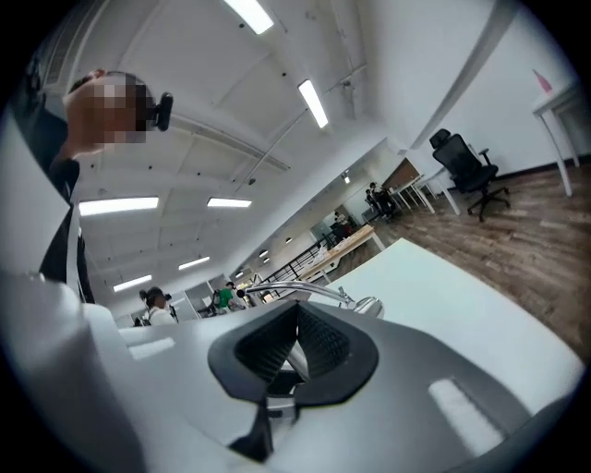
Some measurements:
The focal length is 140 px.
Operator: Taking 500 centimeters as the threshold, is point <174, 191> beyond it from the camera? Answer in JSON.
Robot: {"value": false}
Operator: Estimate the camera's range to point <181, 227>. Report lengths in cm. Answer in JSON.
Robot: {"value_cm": 358.0}
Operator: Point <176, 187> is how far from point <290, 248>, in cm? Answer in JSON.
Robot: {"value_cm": 389.8}
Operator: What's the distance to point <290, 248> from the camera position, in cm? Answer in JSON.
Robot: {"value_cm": 505.4}
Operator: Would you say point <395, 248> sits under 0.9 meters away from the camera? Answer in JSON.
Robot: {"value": true}
